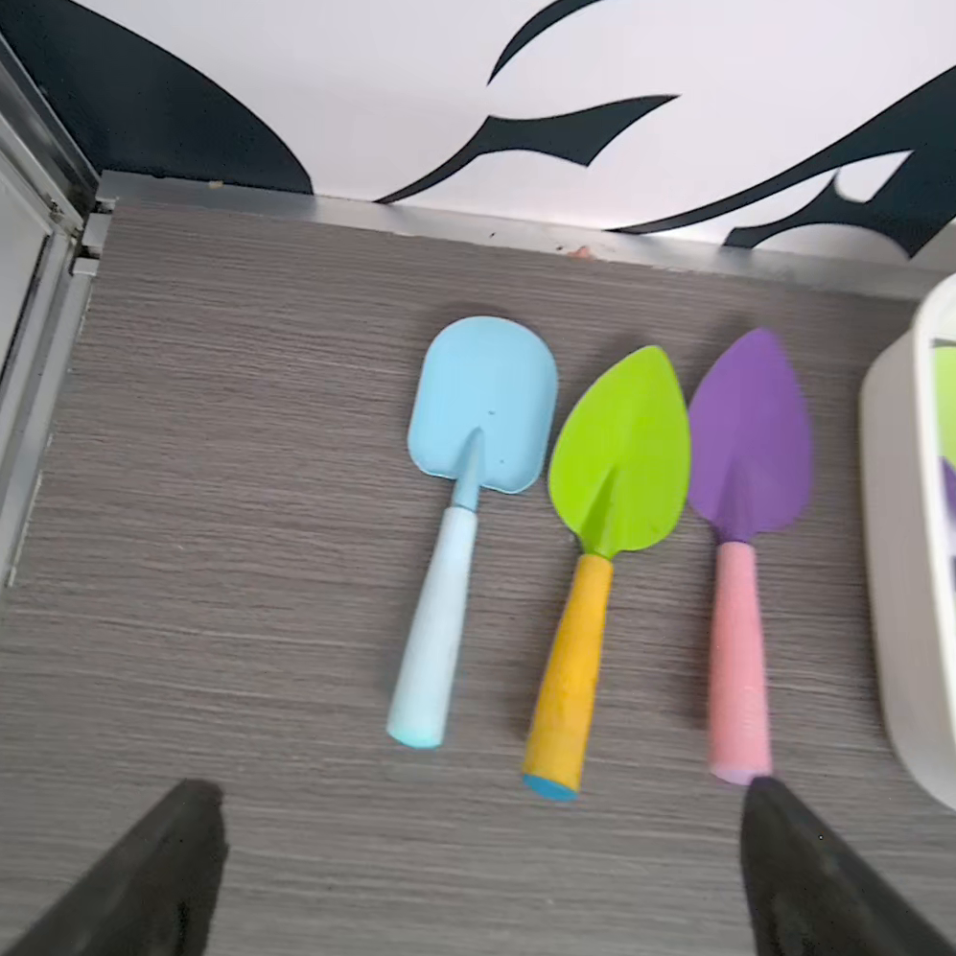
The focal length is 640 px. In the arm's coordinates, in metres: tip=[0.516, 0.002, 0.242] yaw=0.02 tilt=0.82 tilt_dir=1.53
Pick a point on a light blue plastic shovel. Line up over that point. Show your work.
Light blue plastic shovel: pixel (482, 412)
Spot straight below the gripper: (435, 748)
Offset right in the picture ~ 0.023 m
Offset up in the picture ~ 0.152 m
Picture right, in the arm's axes = (cos(yaw), sin(yaw)) = (cos(0.02), sin(0.02)) = (1.000, 0.020)
Picture up, in the arm's axes = (-sin(yaw), cos(yaw)) = (-0.020, 1.000)
Move = offset right * picture right + offset up * picture up = 0.023 * (1.000, 0.020) + 0.152 * (-0.020, 1.000) = (0.020, 0.152) m
New position = tip + move = (0.516, 0.002) + (0.020, 0.152) = (0.536, 0.154) m
Distance to move = sqrt(0.020**2 + 0.152**2) = 0.153 m
Lined up already (within 0.02 m)? 0.153 >= 0.02, so no
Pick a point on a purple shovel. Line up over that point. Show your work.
Purple shovel: pixel (751, 432)
Spot straight below the gripper: (435, 748)
Offset right in the picture ~ 0.168 m
Offset up in the picture ~ 0.146 m
Picture right, in the arm's axes = (cos(yaw), sin(yaw)) = (cos(0.02), sin(0.02)) = (1.000, 0.020)
Picture up, in the arm's axes = (-sin(yaw), cos(yaw)) = (-0.020, 1.000)
Move = offset right * picture right + offset up * picture up = 0.168 * (1.000, 0.020) + 0.146 * (-0.020, 1.000) = (0.165, 0.149) m
New position = tip + move = (0.516, 0.002) + (0.165, 0.149) = (0.681, 0.151) m
Distance to move = sqrt(0.165**2 + 0.149**2) = 0.222 m
Lined up already (within 0.02 m)? 0.222 >= 0.02, so no
